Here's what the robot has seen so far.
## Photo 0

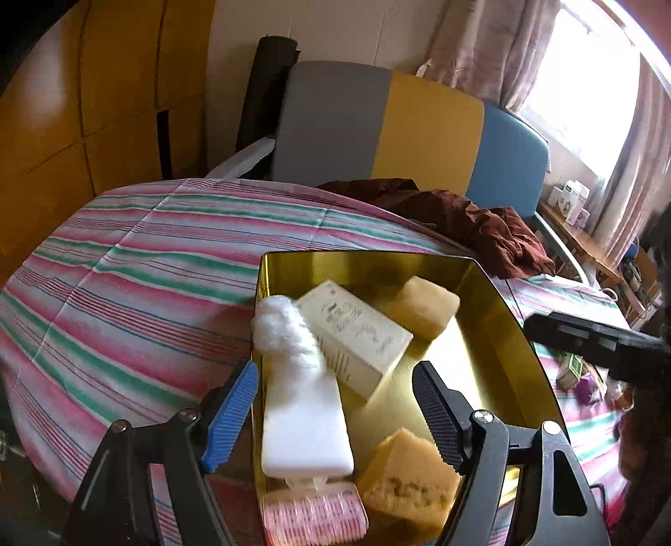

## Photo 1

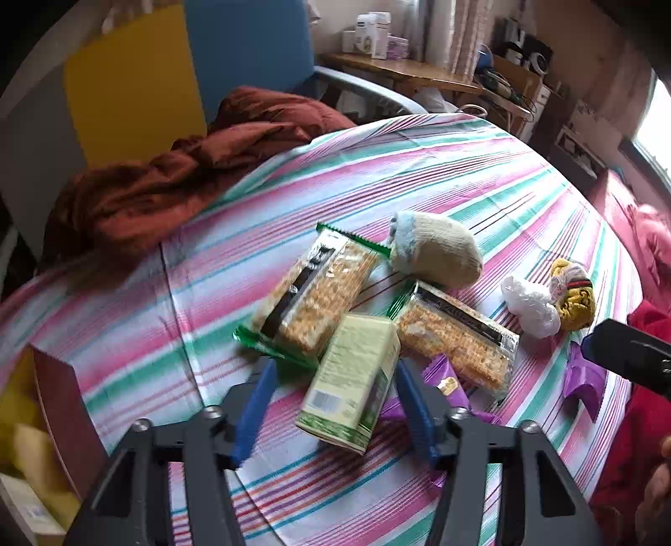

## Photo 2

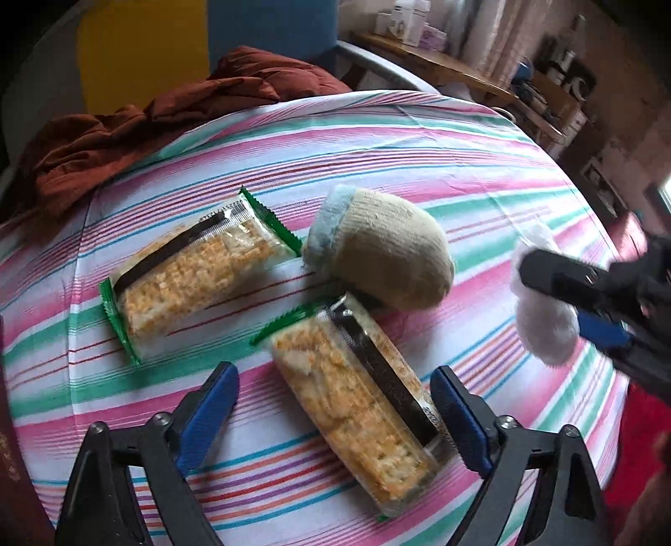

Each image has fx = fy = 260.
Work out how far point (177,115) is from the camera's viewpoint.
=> About 6 inches
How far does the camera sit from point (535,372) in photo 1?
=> About 6 inches
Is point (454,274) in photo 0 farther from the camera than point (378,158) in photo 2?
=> Yes
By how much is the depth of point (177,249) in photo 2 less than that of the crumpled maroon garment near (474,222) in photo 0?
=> 11 inches
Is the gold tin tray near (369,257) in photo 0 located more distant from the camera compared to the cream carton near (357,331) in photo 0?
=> Yes
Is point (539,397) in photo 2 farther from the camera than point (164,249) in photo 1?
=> No
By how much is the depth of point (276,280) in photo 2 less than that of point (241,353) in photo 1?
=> 1 inch
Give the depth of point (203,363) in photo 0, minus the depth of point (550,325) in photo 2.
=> 5 inches
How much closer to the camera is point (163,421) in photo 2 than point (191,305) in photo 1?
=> 4 inches
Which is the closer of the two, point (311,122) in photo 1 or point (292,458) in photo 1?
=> Point (292,458) in photo 1
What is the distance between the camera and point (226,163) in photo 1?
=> About 8 inches
